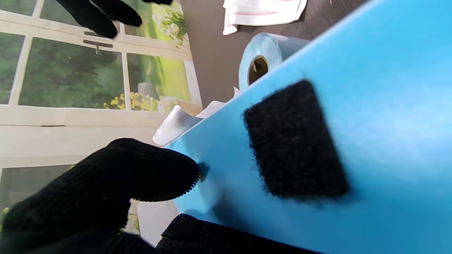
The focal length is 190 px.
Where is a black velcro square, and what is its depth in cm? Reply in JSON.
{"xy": [294, 141], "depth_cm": 5.5}
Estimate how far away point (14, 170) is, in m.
0.325
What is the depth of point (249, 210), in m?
0.076
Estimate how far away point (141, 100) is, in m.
0.508
